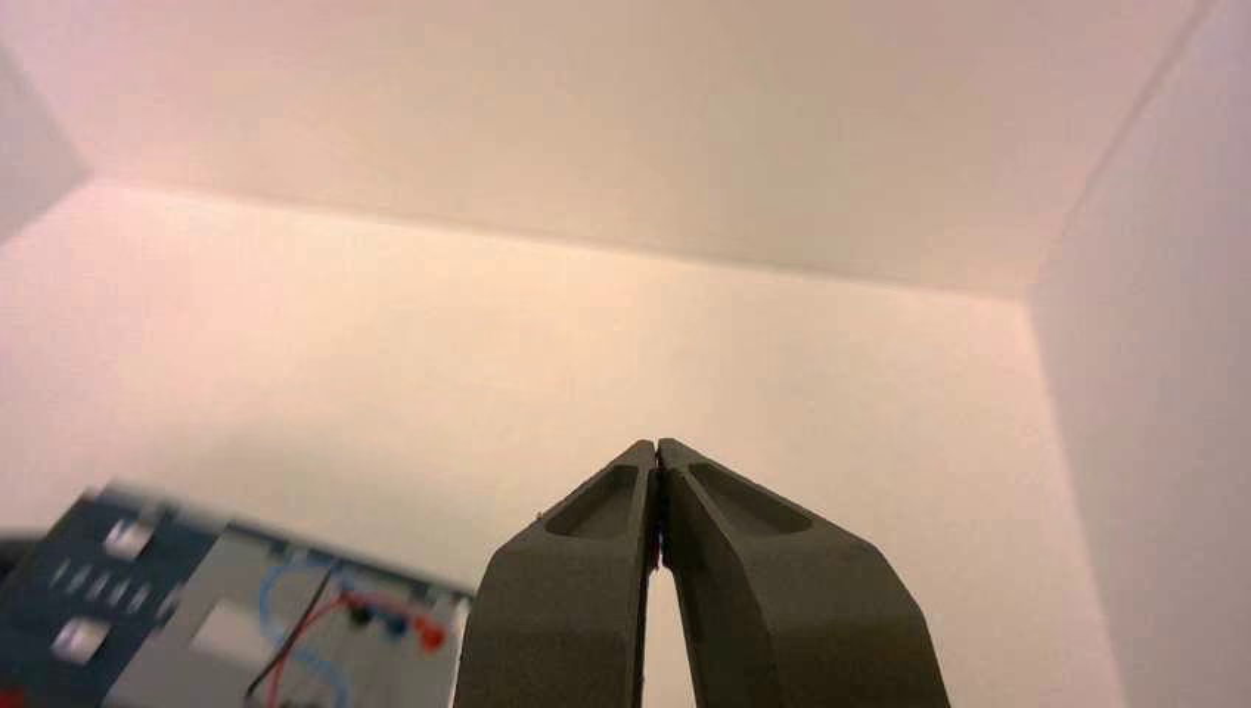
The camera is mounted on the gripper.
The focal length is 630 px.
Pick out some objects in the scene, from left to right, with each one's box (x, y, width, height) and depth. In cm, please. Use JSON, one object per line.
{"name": "gray electronic task board", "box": [0, 488, 472, 220], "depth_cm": 36.9}
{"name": "blue cable", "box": [258, 560, 92, 148], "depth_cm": 35.6}

